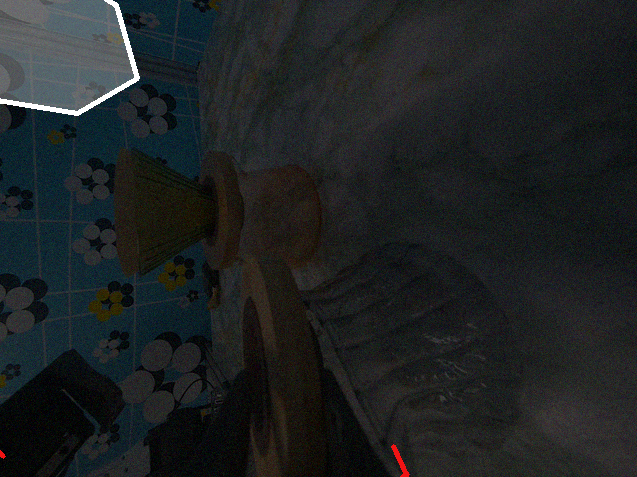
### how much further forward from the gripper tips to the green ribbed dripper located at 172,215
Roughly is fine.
~12 cm

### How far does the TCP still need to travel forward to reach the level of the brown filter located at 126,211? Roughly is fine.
~10 cm

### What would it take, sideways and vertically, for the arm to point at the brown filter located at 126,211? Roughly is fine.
10 cm to the left; 2 cm up

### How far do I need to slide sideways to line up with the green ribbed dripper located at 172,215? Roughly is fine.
8 cm to the left

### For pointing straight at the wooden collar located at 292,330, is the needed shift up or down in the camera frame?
up

